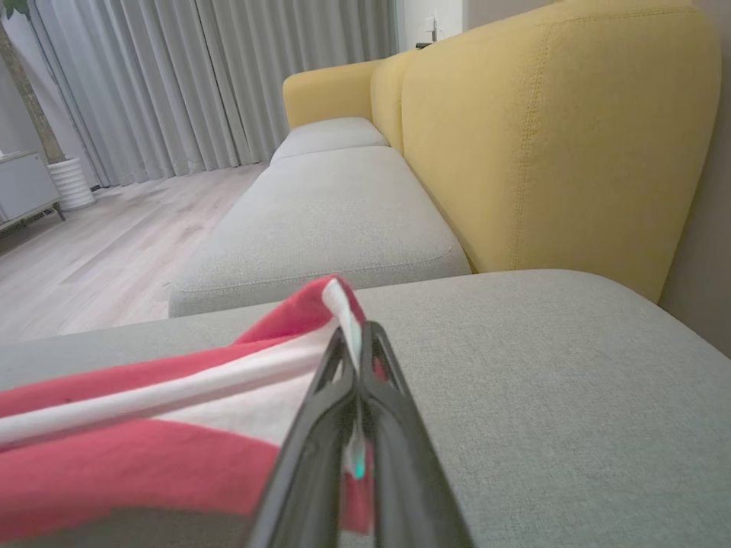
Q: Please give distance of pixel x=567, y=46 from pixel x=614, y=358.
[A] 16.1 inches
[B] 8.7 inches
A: [A] 16.1 inches
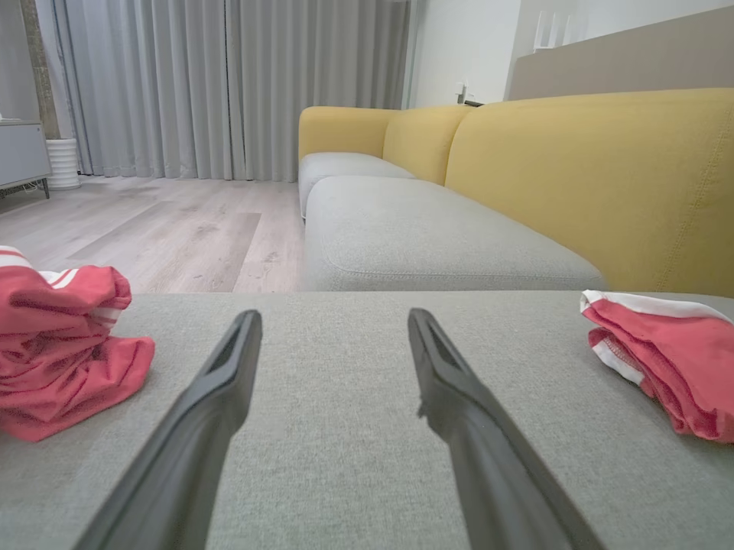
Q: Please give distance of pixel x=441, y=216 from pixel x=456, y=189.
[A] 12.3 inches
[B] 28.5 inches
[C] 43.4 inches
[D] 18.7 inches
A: [B] 28.5 inches
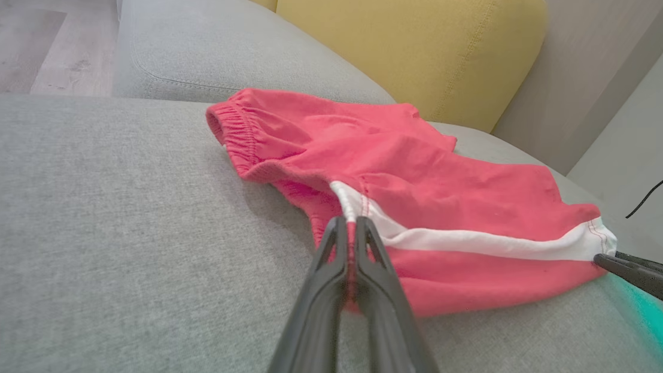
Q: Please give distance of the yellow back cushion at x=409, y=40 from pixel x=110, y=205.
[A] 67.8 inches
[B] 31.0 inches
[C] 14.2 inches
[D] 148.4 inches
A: [B] 31.0 inches
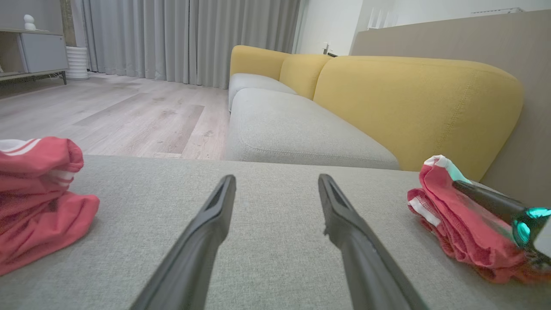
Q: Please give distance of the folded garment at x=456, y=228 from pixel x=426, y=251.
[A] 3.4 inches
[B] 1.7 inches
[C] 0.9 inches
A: [B] 1.7 inches
